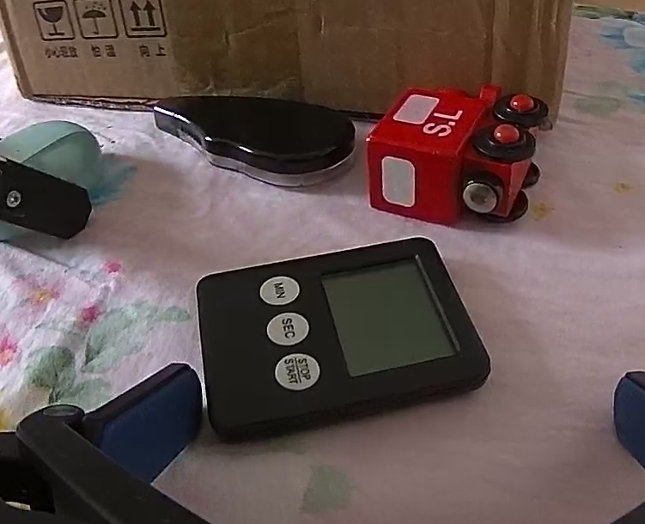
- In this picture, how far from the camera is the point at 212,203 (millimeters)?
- 217 mm
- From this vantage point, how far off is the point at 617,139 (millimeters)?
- 228 mm
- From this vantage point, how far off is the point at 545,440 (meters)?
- 0.141 m
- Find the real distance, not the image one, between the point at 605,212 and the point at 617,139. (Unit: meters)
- 0.049 m
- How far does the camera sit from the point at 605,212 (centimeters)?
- 19.7 cm
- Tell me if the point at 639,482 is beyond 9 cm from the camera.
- yes
